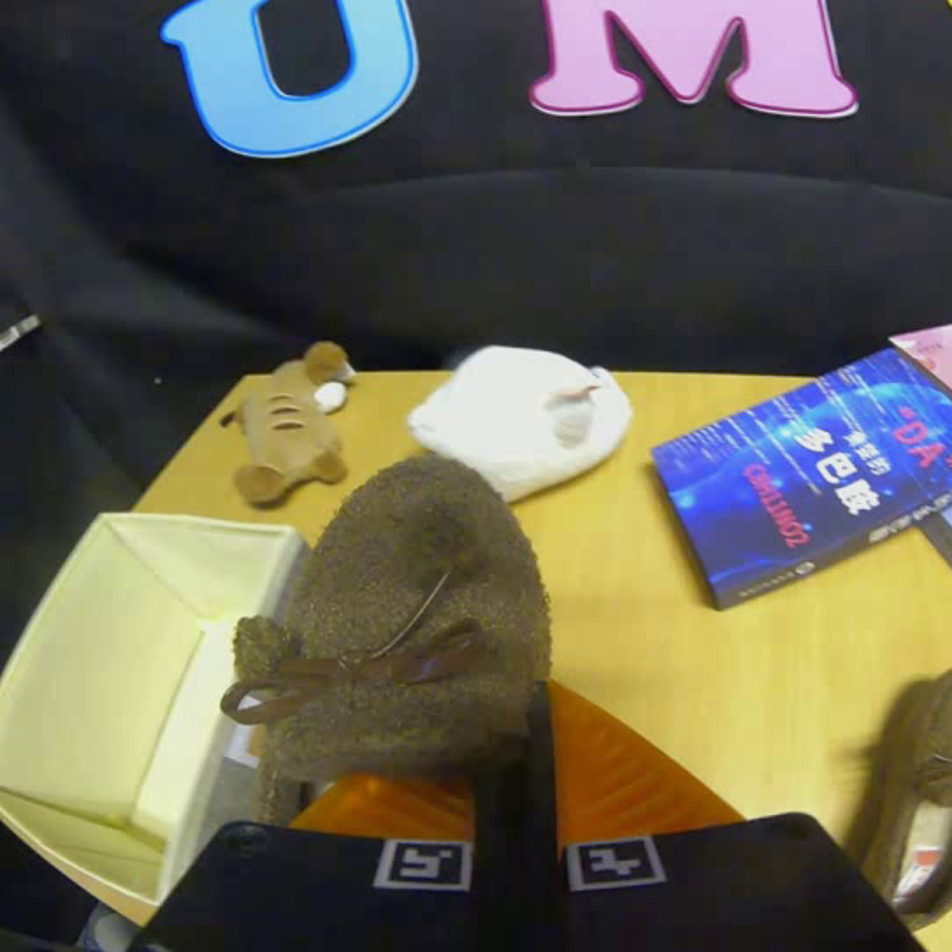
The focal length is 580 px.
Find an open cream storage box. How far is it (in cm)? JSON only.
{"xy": [120, 680], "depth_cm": 32.9}
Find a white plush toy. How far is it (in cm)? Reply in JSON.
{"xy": [524, 417], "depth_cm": 46.3}
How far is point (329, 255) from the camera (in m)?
0.671
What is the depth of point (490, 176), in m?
0.567
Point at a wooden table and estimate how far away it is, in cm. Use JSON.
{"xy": [754, 645], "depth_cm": 37.1}
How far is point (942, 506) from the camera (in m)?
0.357
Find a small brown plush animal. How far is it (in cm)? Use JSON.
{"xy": [287, 434], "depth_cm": 57.7}
